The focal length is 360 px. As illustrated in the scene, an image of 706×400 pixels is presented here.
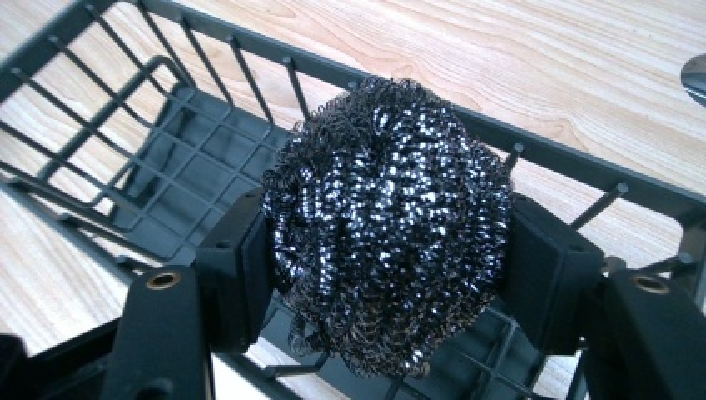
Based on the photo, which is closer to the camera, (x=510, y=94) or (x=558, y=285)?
(x=558, y=285)

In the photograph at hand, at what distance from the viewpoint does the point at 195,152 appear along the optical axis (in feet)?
0.641

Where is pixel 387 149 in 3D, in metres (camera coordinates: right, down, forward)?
(0.007, -0.010, 0.074)

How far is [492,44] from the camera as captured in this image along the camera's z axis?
9.73 inches

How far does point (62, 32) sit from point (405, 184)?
16.6 cm

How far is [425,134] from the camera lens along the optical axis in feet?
0.248

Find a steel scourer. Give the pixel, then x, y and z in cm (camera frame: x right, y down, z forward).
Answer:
(387, 242), at (0.7, 0.8, 7.0)

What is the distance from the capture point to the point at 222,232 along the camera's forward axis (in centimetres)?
7.6

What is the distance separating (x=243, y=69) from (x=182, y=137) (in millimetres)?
73

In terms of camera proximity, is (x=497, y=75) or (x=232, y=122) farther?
(x=497, y=75)

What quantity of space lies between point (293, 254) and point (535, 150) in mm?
70

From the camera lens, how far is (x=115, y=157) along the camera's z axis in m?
0.247

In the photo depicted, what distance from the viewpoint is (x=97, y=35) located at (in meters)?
0.303

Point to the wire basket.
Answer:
(109, 157)

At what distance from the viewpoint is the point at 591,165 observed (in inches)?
3.67

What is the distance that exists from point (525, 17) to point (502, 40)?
2.8cm

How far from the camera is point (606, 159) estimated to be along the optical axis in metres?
0.202

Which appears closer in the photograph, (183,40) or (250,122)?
(250,122)

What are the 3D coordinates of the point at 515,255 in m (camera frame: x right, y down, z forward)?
(0.038, 0.013, 0.083)
